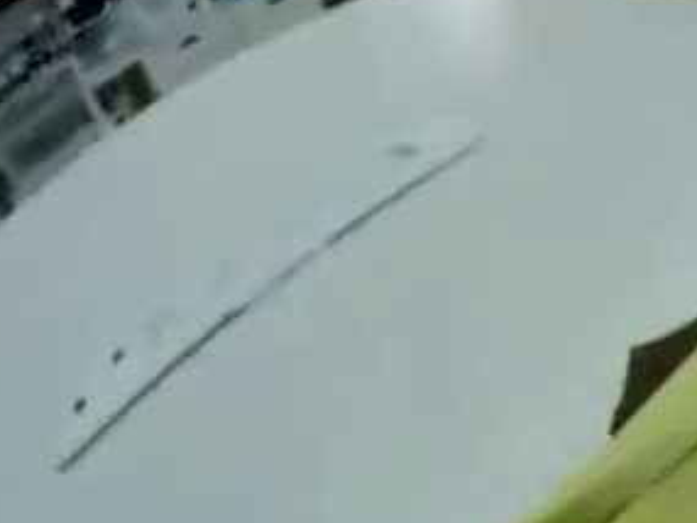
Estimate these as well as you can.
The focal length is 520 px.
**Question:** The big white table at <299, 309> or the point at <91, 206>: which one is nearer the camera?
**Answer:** big white table at <299, 309>

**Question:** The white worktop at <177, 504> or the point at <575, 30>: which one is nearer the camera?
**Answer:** white worktop at <177, 504>

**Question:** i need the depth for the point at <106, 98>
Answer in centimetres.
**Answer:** 188.2

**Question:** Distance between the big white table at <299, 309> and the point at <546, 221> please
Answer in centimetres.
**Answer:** 11.8

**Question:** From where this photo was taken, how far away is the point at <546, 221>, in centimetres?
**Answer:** 22.2

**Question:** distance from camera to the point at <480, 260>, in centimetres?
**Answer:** 21.6

